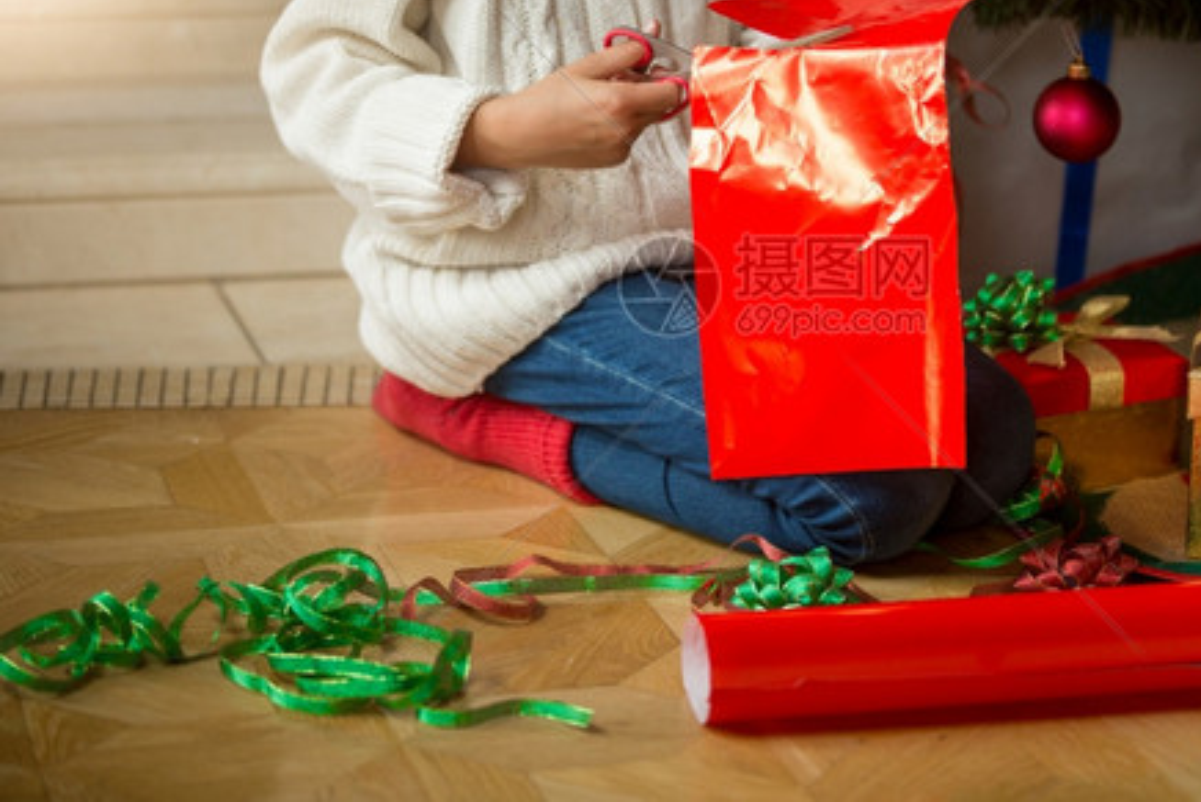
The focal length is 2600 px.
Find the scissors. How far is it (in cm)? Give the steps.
Pixel: (684, 59)
Edges: (604, 45), (849, 31)
Size in the image = √((849 − 604)² + (45 − 31)²) = 245 px
Real size ≈ 18.5 cm
Depth = focal length × real size / size in the image = 2600 × 18.5 / 245 = 196.3 cm
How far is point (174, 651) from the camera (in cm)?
176.7
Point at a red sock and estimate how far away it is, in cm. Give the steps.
Pixel: (486, 431)
Edges: (376, 392), (599, 502)
Size in the image = √((599 − 376)² + (502 − 392)²) = 249 px
Real size ≈ 20.3 cm
Depth = focal length × real size / size in the image = 2600 × 20.3 / 249 = 212.0 cm
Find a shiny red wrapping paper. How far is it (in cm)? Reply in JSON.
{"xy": [844, 205], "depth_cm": 176.4}
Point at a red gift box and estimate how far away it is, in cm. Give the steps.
Pixel: (1097, 365)
Edges: (1006, 370), (1185, 359)
Size in the image = √((1185 − 1006)² + (370 − 359)²) = 179 px
Real size ≈ 14.4 cm
Depth = focal length × real size / size in the image = 2600 × 14.4 / 179 = 209.2 cm
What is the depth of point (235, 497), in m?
2.065
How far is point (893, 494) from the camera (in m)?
1.901
